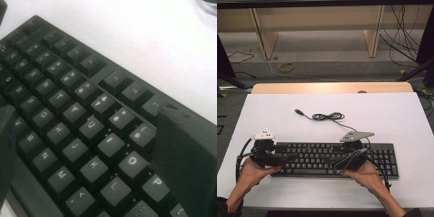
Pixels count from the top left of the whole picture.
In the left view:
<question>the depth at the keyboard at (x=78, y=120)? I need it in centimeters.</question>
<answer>About 19.0 cm.</answer>
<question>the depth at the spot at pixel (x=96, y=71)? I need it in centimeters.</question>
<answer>About 21.9 cm.</answer>
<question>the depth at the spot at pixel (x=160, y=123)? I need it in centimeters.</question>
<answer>About 9.9 cm.</answer>
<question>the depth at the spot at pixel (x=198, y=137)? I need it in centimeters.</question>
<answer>About 8.2 cm.</answer>
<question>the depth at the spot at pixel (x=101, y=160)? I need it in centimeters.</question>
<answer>About 17.5 cm.</answer>
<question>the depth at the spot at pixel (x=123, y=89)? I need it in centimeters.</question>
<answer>About 20.5 cm.</answer>
